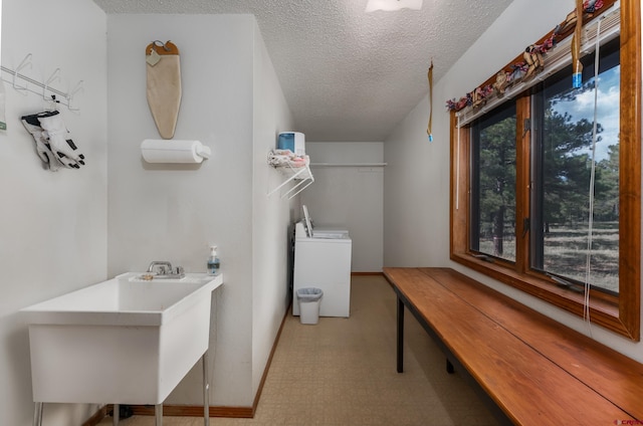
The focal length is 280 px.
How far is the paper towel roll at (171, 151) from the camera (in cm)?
160.2
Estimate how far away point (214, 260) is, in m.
1.71
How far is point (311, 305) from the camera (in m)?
3.12
